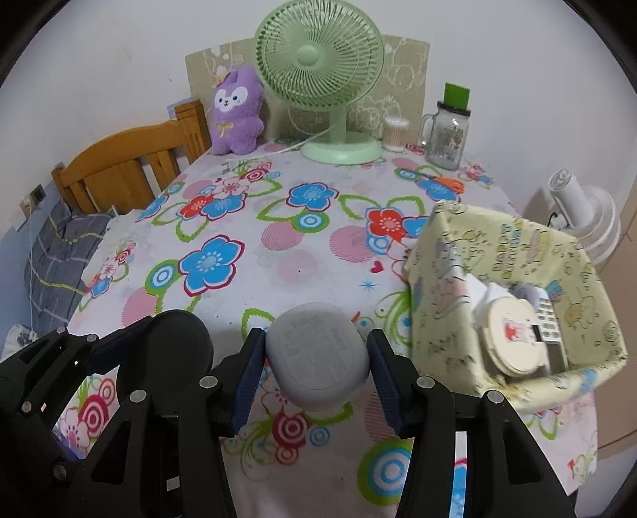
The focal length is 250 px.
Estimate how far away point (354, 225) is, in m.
0.305
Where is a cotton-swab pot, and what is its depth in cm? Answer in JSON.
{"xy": [394, 134], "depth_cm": 44.8}
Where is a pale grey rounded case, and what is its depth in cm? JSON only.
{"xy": [317, 355], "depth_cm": 10.2}
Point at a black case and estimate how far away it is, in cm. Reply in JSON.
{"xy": [175, 351], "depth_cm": 11.9}
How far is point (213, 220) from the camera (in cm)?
32.8
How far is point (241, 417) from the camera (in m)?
0.072
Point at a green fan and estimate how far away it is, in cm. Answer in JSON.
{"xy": [319, 76], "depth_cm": 28.0}
